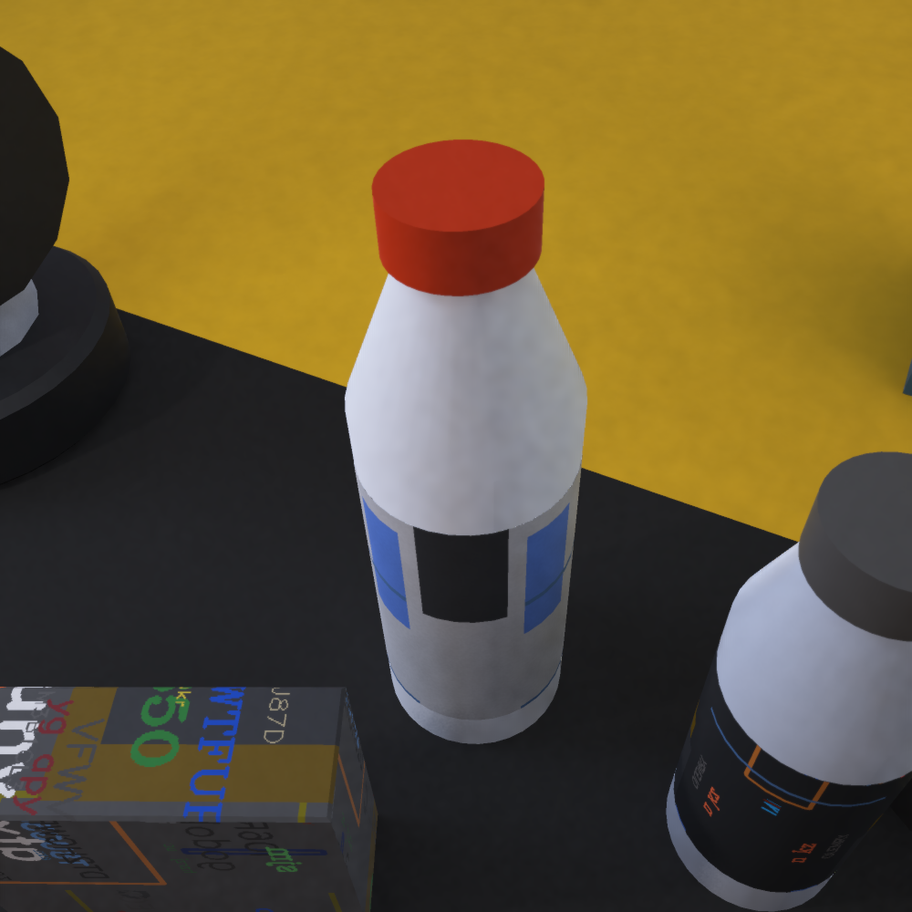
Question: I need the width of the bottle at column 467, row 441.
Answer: 4.9 cm

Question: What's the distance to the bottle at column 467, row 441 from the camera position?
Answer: 17.2 cm

